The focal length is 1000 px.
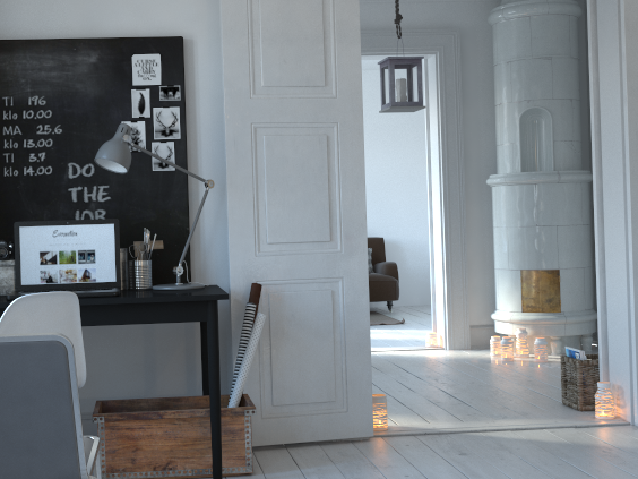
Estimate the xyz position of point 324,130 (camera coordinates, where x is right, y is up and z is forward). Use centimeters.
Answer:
(2, 50, 467)

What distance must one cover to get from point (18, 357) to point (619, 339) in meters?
3.63

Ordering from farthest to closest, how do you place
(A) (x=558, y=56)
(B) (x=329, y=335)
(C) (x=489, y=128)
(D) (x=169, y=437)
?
(C) (x=489, y=128) > (A) (x=558, y=56) > (B) (x=329, y=335) > (D) (x=169, y=437)

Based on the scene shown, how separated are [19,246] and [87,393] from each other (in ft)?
2.74

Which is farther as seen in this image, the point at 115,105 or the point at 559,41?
the point at 559,41

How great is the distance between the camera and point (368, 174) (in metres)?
12.0

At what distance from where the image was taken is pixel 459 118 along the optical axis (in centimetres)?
797

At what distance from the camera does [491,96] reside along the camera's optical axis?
26.5 feet

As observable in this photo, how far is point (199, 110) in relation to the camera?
466 centimetres

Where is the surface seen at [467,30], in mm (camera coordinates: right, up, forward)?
(1163, 1650, 8031)

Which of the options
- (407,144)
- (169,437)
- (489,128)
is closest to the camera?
(169,437)

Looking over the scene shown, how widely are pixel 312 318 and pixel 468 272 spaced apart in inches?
142

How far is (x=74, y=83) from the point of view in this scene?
4.50 metres

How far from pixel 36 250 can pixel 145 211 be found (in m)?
0.59

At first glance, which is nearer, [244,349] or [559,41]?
[244,349]

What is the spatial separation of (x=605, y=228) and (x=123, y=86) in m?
2.51

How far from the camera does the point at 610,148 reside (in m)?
5.14

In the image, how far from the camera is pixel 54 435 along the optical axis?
2279 millimetres

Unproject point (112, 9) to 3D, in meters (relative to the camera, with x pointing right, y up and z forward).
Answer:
(-0.96, 1.07, 4.59)

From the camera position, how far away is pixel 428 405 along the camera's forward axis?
18.4ft

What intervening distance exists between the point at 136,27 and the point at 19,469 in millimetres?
2780

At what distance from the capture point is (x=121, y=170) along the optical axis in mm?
4185
